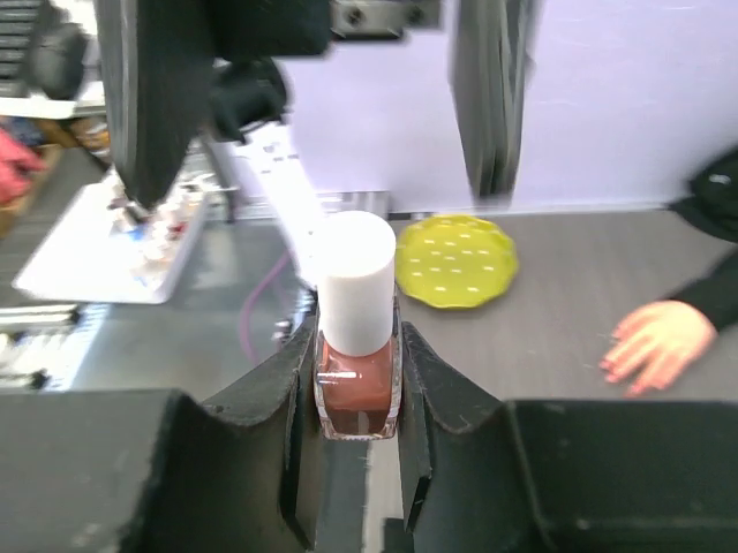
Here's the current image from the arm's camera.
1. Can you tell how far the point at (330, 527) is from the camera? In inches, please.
About 20.2 in.
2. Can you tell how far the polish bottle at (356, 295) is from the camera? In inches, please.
About 3.3 in.
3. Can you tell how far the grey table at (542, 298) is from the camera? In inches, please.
About 26.5 in.
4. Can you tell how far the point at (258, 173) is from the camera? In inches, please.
About 18.5 in.
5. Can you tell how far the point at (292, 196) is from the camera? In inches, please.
About 19.4 in.
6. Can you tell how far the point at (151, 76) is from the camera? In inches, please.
About 3.9 in.
